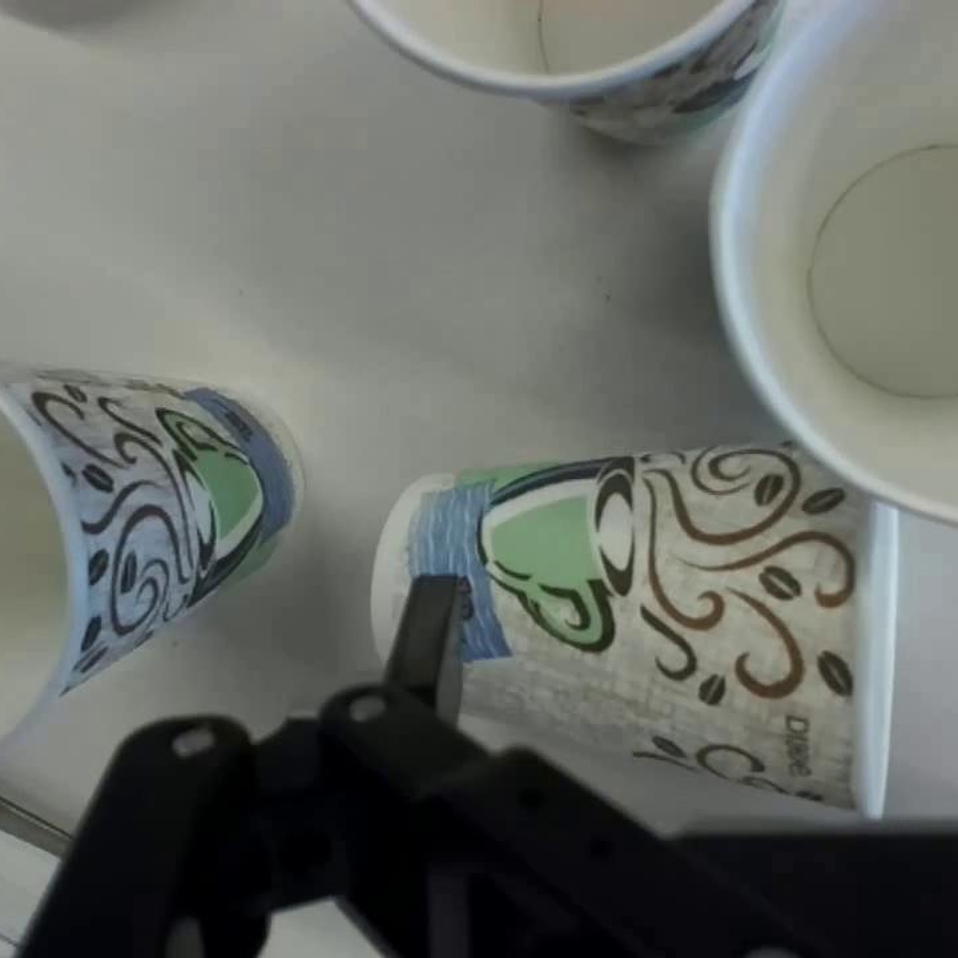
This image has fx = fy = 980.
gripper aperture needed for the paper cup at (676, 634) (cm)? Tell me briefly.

Maybe 7.2 centimeters.

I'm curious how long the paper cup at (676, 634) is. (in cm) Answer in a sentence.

I'd guess 11.9 centimeters.

